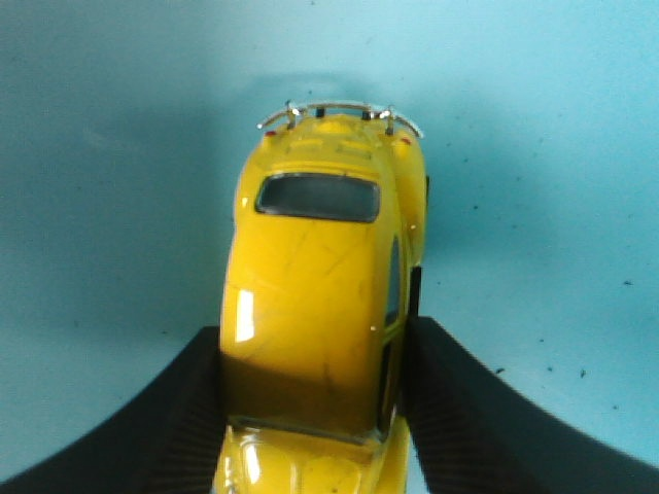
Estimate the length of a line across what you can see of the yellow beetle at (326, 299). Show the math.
True size ~ 3.9 cm
Opposite edges: (225, 292), (408, 306)
Size in the image = sqrt((408 - 225)**2 + (306 - 292)**2) = 184 px
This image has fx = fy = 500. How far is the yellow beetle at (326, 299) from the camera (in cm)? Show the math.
Distance = focal length * true size / size in the image = 500 * 3.9 / 184 = 10.6 cm
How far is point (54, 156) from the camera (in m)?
0.153
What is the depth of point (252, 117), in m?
0.148
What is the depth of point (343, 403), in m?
0.095
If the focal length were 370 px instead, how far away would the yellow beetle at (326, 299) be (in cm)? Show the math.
Distance = focal length * true size / size in the image = 370 * 3.9 / 184 = 7.8 cm
